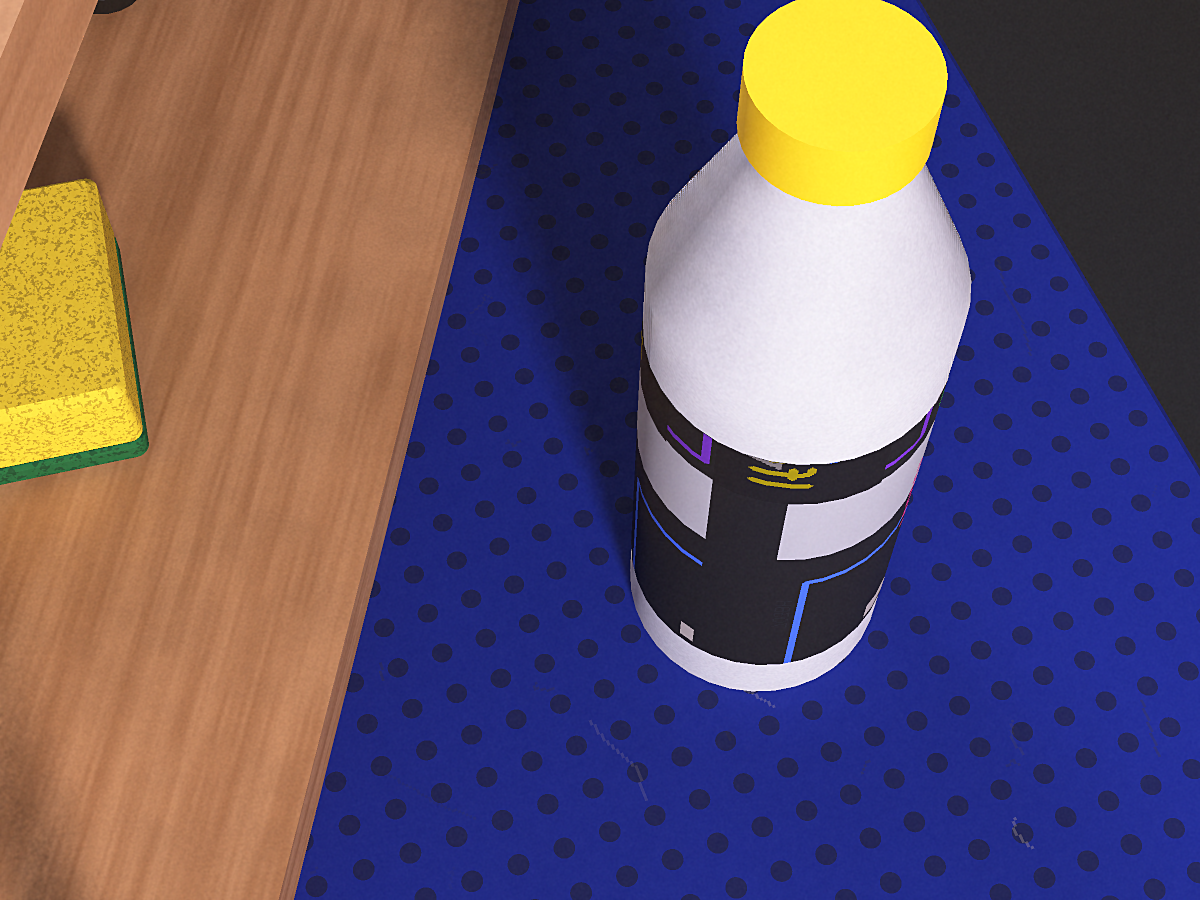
What's the camera depth reading for the bottle at (795, 350), in centimetres? No need to be exact. The camera sees the bottle at (795, 350) at a depth of 31cm.
Which is further off, the surface at (940, 444) or the surface at (141, 895)? In this photo, of the surface at (940, 444) and the surface at (141, 895), the more distant one is the surface at (940, 444).
Work out how far the surface at (1038, 284) is from the camera's viewpoint. [centimetres] No need to be exact. The camera is separated from the surface at (1038, 284) by 47cm.
